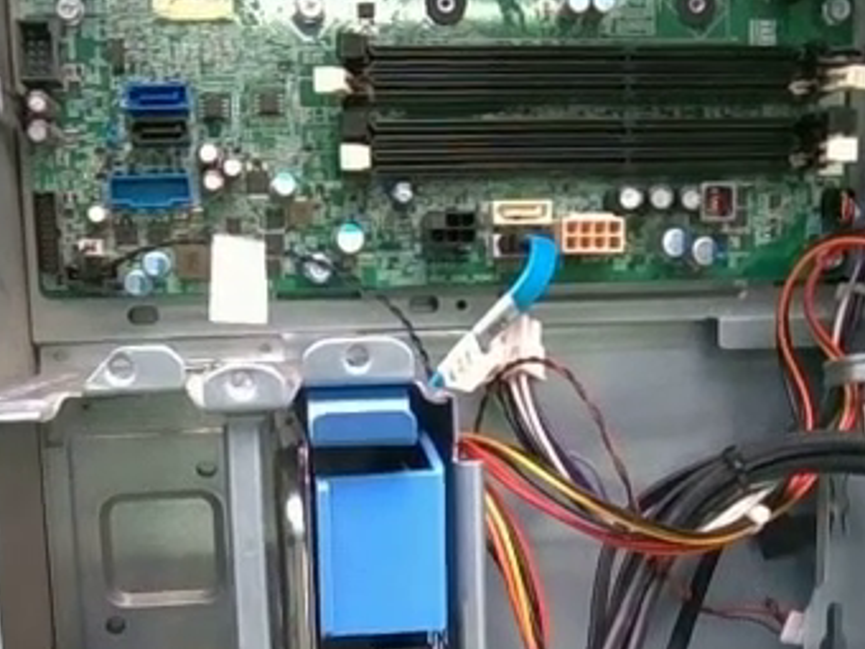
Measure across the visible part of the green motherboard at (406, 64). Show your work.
Real size ≈ 23.1 cm
Edges: (19, 64), (820, 64)
Apparent size = 820 − 19 = 801 px
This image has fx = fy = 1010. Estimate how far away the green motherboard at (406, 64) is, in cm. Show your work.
Distance from the camera = focal length × real size / apparent size = 1010 × 23.1 / 801 = 29.1 cm
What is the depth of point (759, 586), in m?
0.341
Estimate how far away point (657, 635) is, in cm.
33.7
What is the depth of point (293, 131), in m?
0.289
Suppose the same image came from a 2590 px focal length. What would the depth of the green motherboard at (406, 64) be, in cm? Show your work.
Distance from the camera = focal length × real size / apparent size = 2590 × 23.1 / 801 = 74.7 cm
